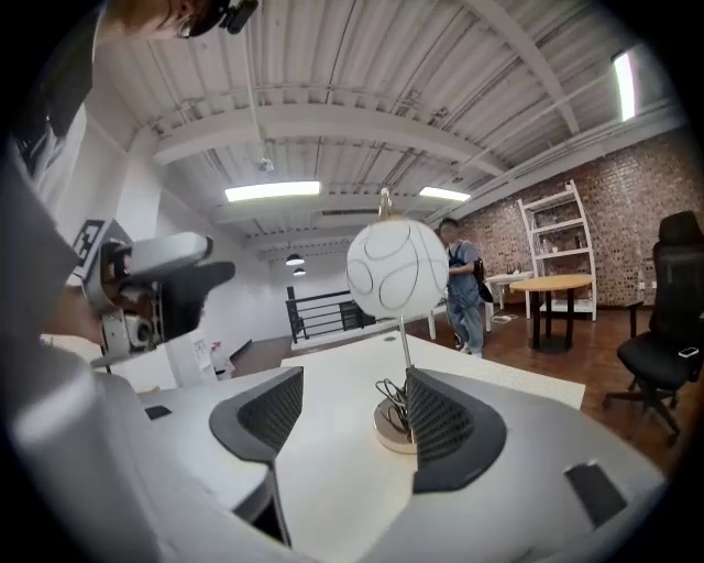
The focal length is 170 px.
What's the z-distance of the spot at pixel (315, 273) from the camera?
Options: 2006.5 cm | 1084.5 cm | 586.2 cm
586.2 cm
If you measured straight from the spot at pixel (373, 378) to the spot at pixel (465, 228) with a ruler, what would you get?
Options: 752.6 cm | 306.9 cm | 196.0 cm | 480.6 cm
480.6 cm
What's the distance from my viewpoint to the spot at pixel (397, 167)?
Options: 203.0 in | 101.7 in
101.7 in
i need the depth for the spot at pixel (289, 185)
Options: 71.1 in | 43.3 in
71.1 in
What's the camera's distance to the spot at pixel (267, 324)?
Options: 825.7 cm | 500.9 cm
500.9 cm
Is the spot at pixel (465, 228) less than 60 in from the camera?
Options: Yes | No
No
